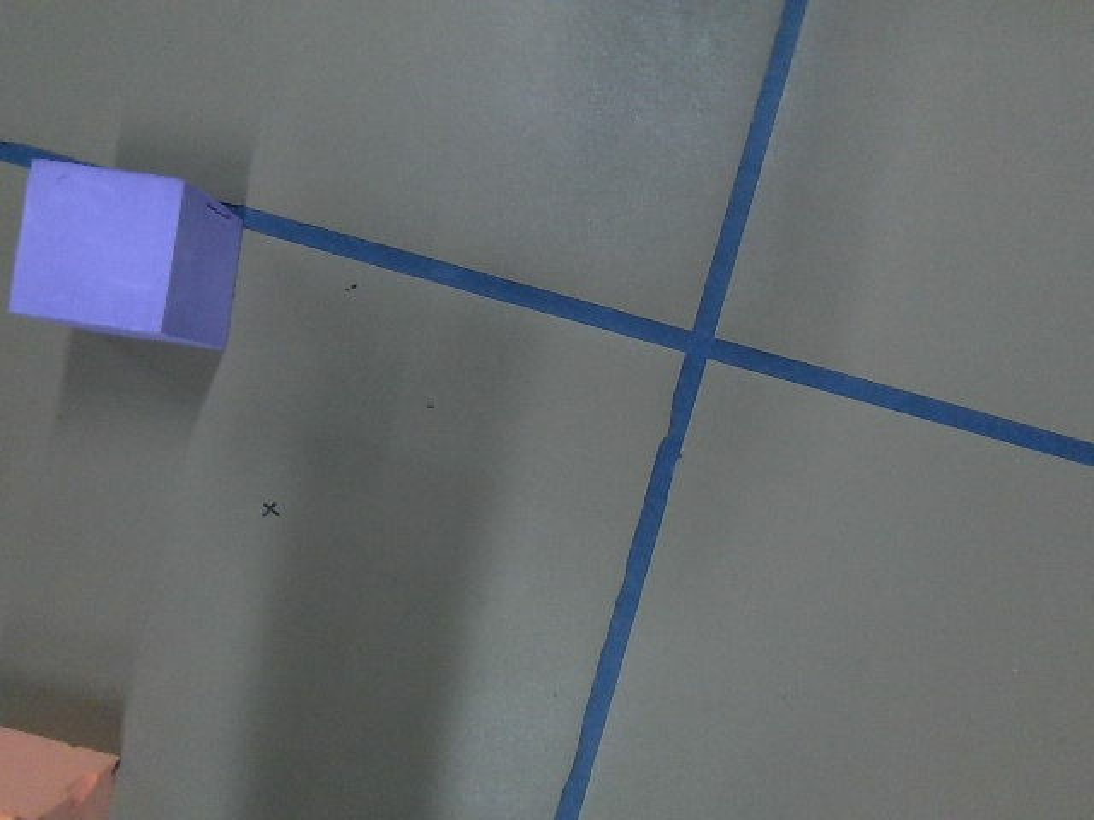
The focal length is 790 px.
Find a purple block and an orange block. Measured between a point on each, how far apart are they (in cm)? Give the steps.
Purple block: pixel (130, 255), depth ≈ 29.7 cm
Orange block: pixel (52, 781), depth ≈ 32.0 cm
Difference in the image plane ≈ 21.5 cm
Depth difference = 32.0 - 29.7 = 2.3 cm
Distance = √(difference in the image plane² + depth difference²) = √(21.5² + 2.3²) = 21.6 cm
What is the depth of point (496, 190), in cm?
36.0
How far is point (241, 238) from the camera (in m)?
0.358
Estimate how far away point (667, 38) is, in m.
0.364
